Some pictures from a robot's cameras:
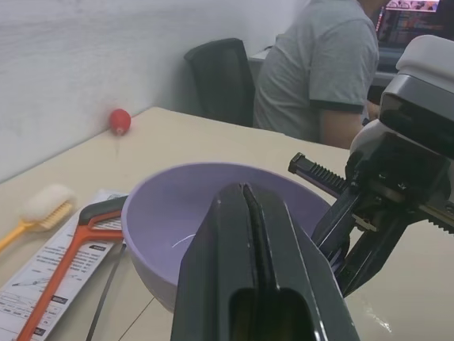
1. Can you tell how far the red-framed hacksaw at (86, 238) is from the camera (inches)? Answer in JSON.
{"value_in": 15.7}
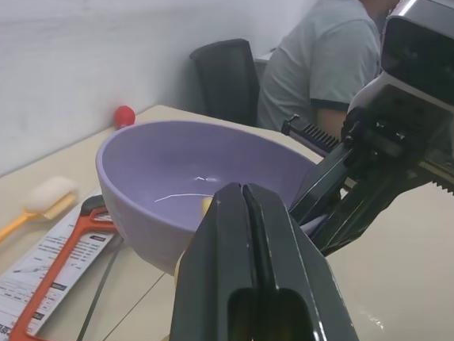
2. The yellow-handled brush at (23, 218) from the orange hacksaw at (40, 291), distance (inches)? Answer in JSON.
{"value_in": 6.3}
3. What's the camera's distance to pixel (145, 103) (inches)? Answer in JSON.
{"value_in": 33.1}
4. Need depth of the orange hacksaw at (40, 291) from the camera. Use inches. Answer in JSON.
{"value_in": 12.5}
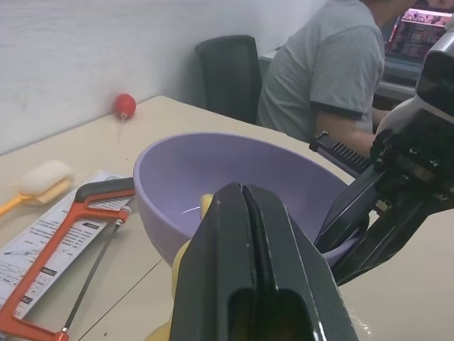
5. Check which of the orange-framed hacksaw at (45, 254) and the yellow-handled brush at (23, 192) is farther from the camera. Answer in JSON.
{"value": "yellow-handled brush"}
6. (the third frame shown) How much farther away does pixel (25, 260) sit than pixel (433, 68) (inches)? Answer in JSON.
{"value_in": 7.6}
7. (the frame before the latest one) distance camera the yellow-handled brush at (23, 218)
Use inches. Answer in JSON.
{"value_in": 17.0}
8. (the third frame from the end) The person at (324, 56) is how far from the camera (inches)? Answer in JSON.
{"value_in": 31.6}
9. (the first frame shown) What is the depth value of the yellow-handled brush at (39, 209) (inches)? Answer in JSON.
{"value_in": 17.1}
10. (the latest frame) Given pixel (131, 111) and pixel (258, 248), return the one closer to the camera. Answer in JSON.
{"value": "pixel (258, 248)"}
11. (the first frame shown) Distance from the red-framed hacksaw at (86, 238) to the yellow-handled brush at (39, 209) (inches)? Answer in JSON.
{"value_in": 3.8}
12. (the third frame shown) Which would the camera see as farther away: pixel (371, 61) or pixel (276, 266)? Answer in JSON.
{"value": "pixel (371, 61)"}
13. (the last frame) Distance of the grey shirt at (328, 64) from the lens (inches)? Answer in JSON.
{"value_in": 32.0}
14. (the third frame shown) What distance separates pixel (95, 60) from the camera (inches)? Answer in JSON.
{"value_in": 26.8}
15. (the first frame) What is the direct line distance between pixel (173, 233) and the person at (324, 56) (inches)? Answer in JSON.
{"value_in": 28.6}
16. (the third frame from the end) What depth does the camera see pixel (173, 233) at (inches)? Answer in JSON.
{"value_in": 8.9}
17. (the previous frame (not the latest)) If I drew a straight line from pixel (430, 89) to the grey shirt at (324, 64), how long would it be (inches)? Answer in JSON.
{"value_in": 29.5}
